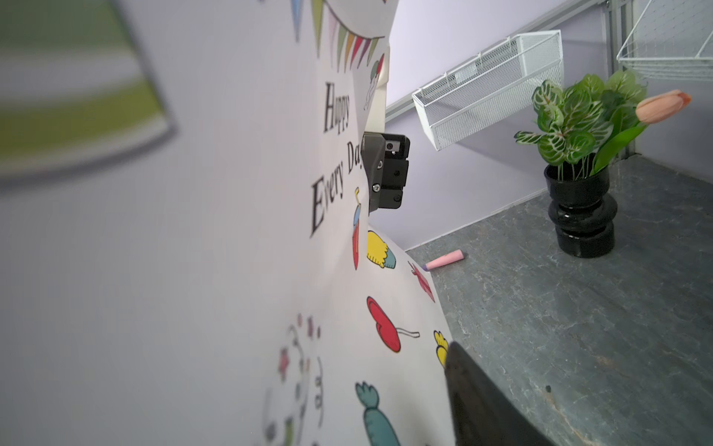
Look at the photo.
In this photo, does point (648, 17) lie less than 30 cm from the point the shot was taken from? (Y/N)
N

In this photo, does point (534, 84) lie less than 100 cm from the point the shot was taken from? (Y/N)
Y

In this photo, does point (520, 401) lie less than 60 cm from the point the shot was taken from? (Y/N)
Y

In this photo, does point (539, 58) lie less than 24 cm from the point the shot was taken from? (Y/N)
N

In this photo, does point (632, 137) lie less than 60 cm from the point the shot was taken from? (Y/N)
Y

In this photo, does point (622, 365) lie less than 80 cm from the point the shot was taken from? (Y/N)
Y

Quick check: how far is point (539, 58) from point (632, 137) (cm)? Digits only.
22.7

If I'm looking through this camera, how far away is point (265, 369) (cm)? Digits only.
6.9

